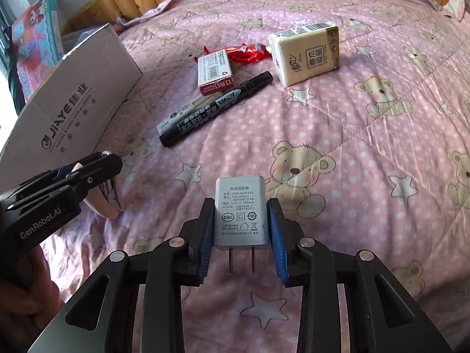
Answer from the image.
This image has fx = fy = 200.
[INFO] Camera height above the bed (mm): 139
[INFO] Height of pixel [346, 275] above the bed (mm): 55
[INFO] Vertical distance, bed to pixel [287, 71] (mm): 17
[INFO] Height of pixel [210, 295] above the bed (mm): 0
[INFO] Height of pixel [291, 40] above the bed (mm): 47
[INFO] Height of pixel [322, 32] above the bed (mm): 48
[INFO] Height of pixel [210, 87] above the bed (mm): 18
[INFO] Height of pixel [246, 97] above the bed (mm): 0
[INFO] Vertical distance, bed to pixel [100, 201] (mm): 32
